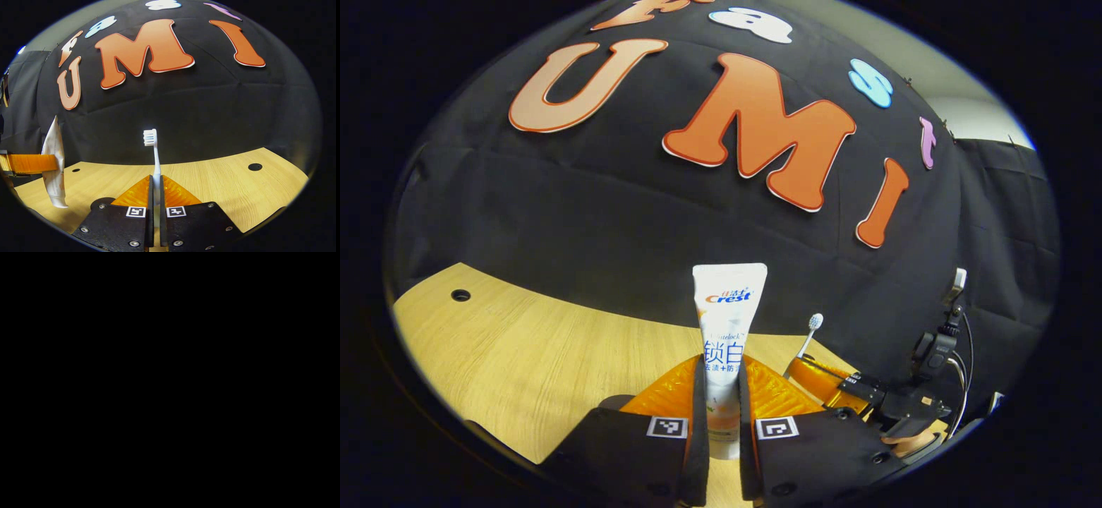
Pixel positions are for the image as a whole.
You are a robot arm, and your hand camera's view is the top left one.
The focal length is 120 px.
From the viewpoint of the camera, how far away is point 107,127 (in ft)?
1.442

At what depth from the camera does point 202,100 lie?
348mm

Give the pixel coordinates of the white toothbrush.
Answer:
[154, 150]

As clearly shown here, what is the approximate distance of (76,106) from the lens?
0.432 metres

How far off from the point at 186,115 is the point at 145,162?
11.45 inches

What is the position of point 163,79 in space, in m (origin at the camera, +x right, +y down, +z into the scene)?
(-0.011, -0.177, 0.345)

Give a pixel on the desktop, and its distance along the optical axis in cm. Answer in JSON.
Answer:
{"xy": [227, 189], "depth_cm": 21.9}

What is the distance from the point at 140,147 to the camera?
0.441 m

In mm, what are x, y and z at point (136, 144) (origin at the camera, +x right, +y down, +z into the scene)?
(-127, 87, 439)

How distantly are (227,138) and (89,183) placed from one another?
0.577 meters

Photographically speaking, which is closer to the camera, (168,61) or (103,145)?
(168,61)

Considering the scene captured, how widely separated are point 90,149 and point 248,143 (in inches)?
30.16

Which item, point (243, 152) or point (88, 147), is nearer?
point (243, 152)

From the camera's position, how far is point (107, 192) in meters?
0.257

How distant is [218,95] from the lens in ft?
1.093

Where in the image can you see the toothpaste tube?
(54, 184)

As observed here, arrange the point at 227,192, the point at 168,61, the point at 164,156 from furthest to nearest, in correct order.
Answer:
the point at 164,156 > the point at 168,61 > the point at 227,192

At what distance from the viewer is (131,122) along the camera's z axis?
16.24 inches

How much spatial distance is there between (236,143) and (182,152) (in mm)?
218

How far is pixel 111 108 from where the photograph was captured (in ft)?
1.335
